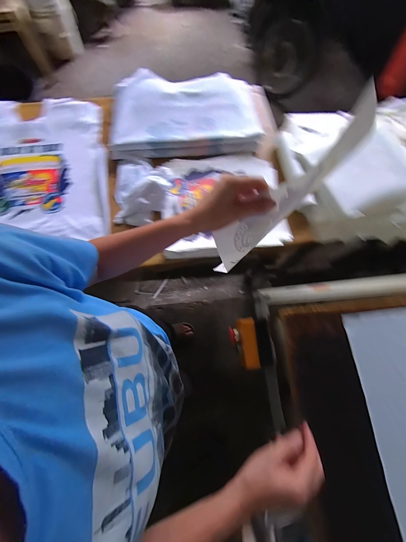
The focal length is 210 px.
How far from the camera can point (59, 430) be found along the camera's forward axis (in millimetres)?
163

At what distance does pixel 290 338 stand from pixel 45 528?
466 millimetres

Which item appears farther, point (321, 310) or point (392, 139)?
point (392, 139)

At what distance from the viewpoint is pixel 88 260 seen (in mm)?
309

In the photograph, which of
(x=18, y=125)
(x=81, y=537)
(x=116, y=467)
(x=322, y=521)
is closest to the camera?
(x=81, y=537)

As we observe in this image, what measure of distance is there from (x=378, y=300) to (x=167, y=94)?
3.274 ft

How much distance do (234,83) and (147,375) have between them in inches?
41.86

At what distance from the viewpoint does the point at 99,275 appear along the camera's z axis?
36.4 centimetres

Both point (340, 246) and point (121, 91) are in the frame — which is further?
point (340, 246)

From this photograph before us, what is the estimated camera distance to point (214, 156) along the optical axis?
79.7 centimetres

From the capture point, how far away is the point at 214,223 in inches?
12.41

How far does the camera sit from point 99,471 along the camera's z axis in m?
0.181

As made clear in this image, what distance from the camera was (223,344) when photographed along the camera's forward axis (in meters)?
1.204

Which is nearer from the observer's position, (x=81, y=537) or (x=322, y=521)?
(x=81, y=537)

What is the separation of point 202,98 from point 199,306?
1.017 m

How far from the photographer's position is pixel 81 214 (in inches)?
28.22

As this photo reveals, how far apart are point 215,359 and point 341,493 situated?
25.88 inches

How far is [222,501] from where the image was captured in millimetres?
297

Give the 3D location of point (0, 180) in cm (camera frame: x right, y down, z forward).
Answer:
(-70.9, -31.5, 75.1)

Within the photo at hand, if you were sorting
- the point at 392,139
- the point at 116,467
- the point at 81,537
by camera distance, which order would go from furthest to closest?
the point at 392,139
the point at 116,467
the point at 81,537

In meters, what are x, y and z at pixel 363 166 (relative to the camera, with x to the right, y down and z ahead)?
(0.689, -0.448, 0.920)

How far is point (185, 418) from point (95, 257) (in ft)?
3.326

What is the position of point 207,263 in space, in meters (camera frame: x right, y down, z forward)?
(0.027, -0.052, 1.449)
